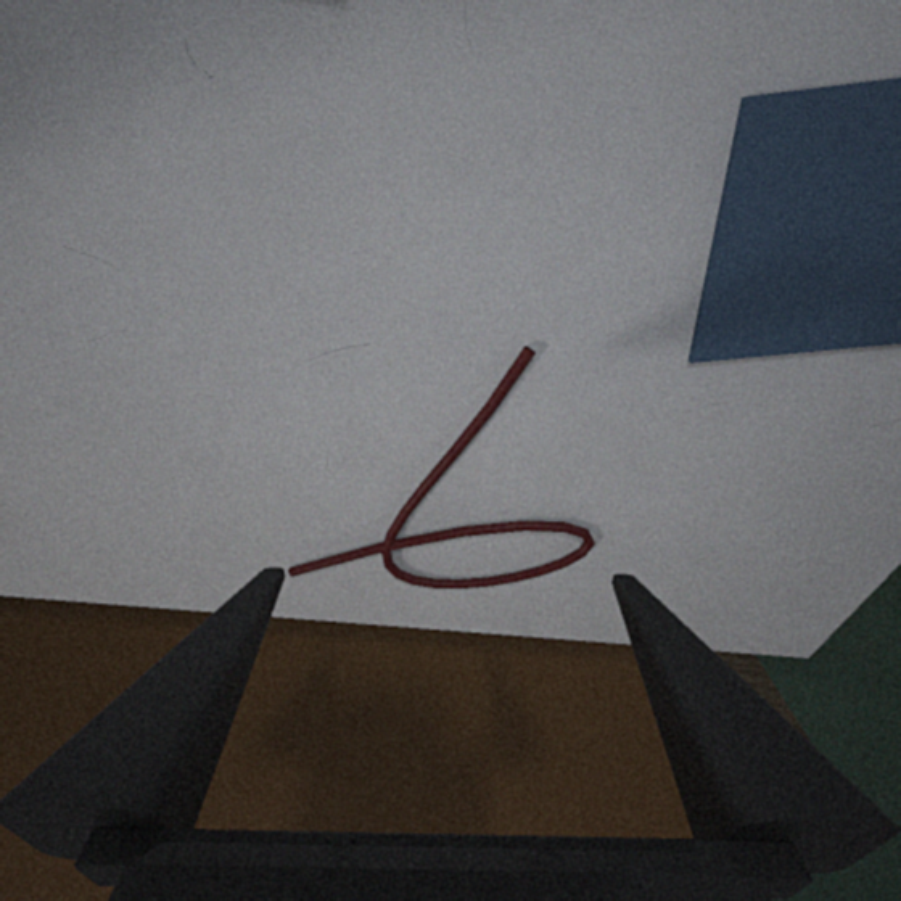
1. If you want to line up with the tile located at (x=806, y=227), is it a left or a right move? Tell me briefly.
The answer is right.
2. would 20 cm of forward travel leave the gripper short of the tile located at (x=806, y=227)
no
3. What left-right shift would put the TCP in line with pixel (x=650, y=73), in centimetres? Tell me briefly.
7.3 cm to the right, approximately.
